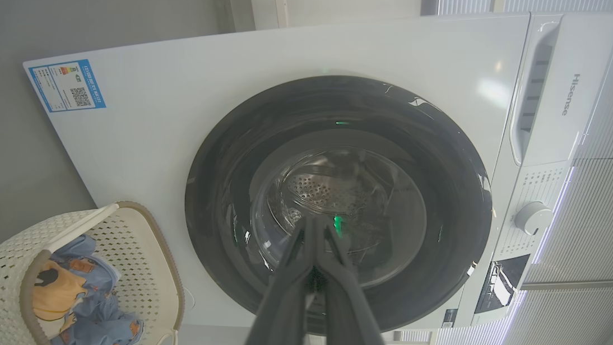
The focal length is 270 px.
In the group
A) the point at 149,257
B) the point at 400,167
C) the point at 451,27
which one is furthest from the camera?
the point at 149,257

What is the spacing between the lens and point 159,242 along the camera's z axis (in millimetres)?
501

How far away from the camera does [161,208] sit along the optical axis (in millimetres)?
478

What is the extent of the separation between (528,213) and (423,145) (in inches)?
9.66

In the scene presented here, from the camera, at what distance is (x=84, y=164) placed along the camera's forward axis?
460 millimetres

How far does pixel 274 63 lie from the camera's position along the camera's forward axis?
373 millimetres

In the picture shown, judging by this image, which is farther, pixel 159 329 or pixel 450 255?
pixel 159 329

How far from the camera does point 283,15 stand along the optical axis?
1.168 m

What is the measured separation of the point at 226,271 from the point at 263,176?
183 mm

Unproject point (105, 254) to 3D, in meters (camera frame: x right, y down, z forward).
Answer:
(-0.357, 0.147, 0.494)

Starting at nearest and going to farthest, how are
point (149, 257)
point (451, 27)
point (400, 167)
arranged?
1. point (451, 27)
2. point (400, 167)
3. point (149, 257)

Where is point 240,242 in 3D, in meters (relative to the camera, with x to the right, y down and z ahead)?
(-0.112, 0.120, 0.470)

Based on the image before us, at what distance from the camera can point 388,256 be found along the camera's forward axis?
1.616 ft

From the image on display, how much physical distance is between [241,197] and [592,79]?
1.747 ft

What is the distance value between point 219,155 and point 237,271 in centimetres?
21.2

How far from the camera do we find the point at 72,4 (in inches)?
20.75

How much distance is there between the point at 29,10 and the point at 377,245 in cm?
69.9

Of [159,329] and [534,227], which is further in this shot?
[159,329]

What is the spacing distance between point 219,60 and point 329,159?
0.678ft

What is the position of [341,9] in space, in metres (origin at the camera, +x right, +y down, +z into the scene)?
(0.145, -0.661, 1.151)

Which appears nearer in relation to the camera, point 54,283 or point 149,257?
point 54,283

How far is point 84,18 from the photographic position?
0.549 m

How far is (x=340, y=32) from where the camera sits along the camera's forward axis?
35.4 centimetres
